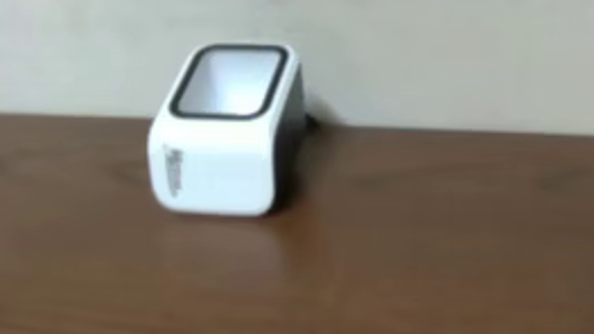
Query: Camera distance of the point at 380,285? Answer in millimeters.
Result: 418 millimeters, roughly.
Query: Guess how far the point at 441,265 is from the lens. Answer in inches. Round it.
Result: Roughly 17 inches from the viewpoint.
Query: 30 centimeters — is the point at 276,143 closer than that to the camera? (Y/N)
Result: N
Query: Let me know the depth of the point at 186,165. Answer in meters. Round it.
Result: 0.50 meters, roughly.
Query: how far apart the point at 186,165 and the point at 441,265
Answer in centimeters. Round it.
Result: About 18 centimeters, straight-line.
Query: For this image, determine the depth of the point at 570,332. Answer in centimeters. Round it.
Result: 36 centimeters, roughly.
